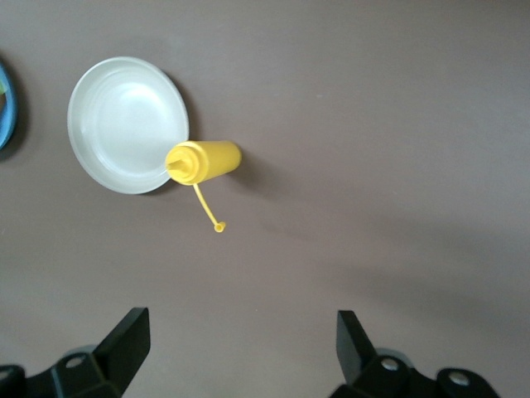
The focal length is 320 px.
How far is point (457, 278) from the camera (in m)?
0.449
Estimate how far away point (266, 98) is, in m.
0.451
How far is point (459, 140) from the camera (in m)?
0.414
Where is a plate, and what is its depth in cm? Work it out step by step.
Pixel: (127, 116)
Edges: (98, 182), (153, 65)
Size in pixels = sqrt((153 - 98)**2 + (182 - 65)**2) = 129 px
True size ~ 20.1 cm
Depth = focal length * true size / size in pixels = 320 * 20.1 / 129 = 49.9 cm
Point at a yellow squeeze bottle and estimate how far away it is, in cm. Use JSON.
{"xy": [194, 162], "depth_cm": 33.4}
